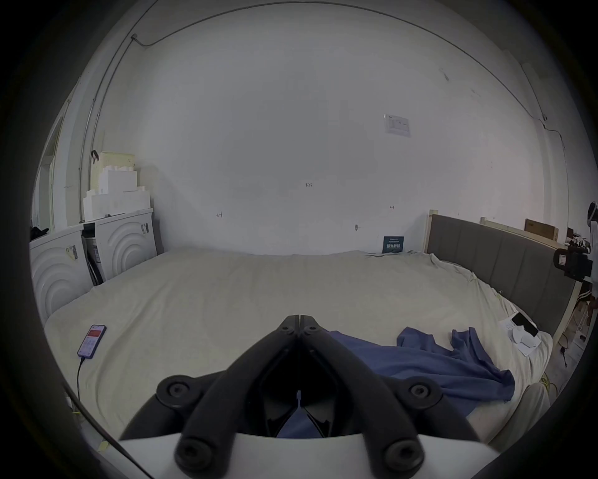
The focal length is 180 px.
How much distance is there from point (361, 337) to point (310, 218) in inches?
34.45

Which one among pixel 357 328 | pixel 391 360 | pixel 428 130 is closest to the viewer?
pixel 391 360

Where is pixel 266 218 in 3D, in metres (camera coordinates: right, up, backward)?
(-0.229, 0.150, -1.198)

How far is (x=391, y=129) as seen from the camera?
3.356ft

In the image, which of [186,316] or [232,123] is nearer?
[186,316]

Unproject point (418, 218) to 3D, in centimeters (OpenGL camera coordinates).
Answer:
(93.0, 17.2, -117.3)

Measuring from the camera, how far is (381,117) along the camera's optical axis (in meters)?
1.002

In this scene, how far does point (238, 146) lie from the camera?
108.0cm

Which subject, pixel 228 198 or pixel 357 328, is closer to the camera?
pixel 357 328

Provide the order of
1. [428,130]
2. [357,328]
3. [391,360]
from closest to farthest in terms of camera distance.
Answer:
[391,360] < [357,328] < [428,130]

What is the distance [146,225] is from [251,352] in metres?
1.500

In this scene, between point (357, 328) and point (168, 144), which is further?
point (168, 144)

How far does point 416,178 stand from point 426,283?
842mm

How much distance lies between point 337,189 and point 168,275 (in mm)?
1143

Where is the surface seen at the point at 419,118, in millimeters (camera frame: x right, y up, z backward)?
(959, 972, -978)

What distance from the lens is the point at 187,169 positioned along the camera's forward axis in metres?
1.116

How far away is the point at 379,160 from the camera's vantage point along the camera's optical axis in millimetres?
1085

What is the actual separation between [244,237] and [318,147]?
2.637 ft

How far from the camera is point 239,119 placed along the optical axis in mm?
1028

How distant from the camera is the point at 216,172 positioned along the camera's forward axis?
1.125 m

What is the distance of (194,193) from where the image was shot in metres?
1.161

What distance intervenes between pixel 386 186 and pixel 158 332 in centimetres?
145.4

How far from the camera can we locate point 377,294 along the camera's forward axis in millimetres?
646
